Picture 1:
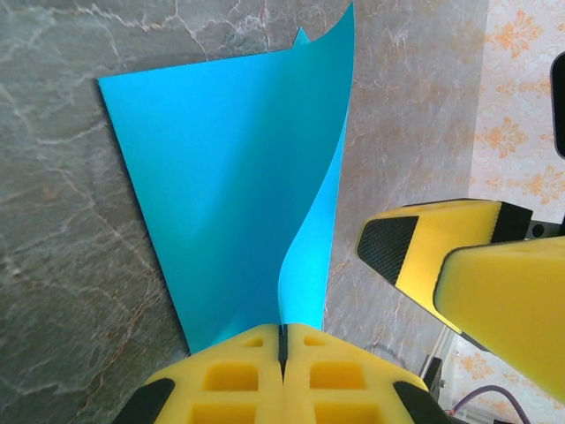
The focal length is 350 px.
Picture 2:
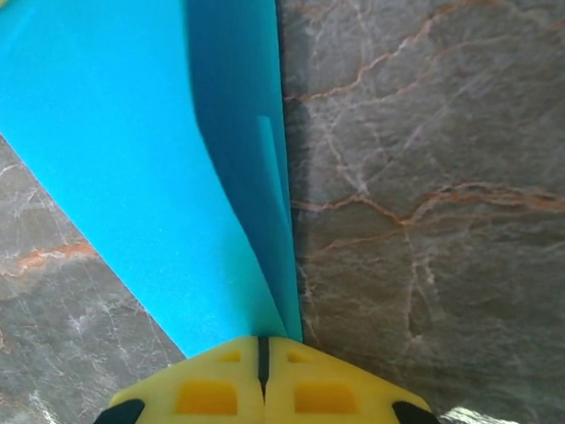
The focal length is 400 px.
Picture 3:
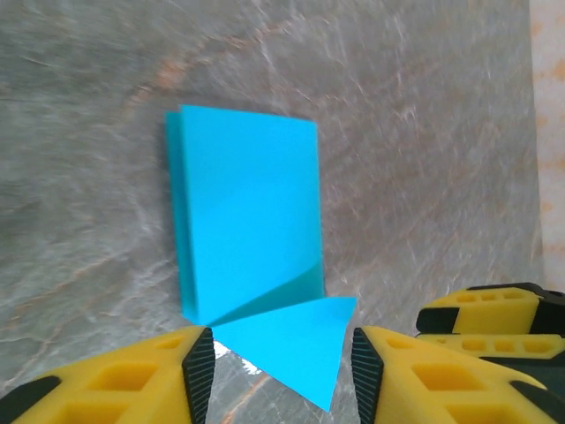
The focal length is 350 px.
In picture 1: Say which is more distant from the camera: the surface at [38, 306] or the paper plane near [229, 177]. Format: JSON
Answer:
{"value": "paper plane near [229, 177]"}
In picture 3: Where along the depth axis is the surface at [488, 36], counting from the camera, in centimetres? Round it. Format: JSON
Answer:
{"value_cm": 40}
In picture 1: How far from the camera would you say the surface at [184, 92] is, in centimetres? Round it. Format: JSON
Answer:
{"value_cm": 8}
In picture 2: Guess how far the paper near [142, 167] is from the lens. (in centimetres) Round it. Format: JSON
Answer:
{"value_cm": 8}
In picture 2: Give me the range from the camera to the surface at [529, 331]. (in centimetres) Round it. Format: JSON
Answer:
{"value_cm": 7}
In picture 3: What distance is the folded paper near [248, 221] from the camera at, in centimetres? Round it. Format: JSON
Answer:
{"value_cm": 18}
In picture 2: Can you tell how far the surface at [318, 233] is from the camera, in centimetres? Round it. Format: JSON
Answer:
{"value_cm": 8}
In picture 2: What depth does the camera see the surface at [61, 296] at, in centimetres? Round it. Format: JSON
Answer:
{"value_cm": 13}
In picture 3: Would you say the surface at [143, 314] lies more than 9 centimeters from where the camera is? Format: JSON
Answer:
{"value": true}
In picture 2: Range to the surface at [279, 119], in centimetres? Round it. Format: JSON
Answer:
{"value_cm": 7}
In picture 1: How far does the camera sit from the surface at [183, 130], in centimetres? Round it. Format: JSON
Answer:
{"value_cm": 8}
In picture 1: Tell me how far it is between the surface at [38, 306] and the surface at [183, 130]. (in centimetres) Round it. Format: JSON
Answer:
{"value_cm": 5}
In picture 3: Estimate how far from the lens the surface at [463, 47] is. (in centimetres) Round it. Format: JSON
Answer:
{"value_cm": 36}
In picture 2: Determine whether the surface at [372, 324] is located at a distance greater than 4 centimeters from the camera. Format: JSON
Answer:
{"value": true}
